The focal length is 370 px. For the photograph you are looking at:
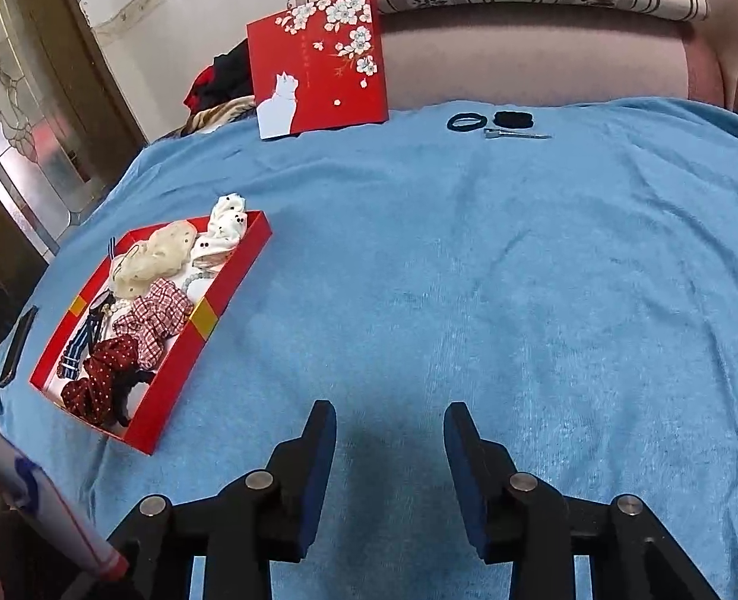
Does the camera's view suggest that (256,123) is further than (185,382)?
Yes

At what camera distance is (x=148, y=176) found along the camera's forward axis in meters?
0.673

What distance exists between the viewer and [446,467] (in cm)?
17.8

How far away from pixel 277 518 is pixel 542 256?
10.25 inches

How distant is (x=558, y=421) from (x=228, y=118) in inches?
32.58

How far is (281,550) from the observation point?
63 mm

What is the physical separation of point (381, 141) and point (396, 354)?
0.340 meters

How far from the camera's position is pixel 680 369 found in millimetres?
164

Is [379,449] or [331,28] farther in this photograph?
[331,28]

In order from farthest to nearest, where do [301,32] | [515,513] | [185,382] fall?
1. [301,32]
2. [185,382]
3. [515,513]

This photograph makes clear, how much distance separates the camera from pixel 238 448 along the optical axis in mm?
214

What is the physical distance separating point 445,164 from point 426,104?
27.9 cm

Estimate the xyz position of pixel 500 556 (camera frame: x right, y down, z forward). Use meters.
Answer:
(0.028, 0.055, 0.061)

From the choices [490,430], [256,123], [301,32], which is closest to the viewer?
[490,430]

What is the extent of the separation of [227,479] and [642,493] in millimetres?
244

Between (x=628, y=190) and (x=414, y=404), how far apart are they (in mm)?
293

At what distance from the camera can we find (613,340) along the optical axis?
0.196 metres

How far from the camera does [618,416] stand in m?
0.163

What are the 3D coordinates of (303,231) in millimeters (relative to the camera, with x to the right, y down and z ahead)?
(-67, -68, 360)

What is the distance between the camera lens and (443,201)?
1.092 feet

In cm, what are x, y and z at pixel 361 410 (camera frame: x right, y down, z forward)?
(-0.5, 6.7, 21.4)

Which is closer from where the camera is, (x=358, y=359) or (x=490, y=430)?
(x=490, y=430)

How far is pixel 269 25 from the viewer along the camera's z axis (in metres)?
0.479
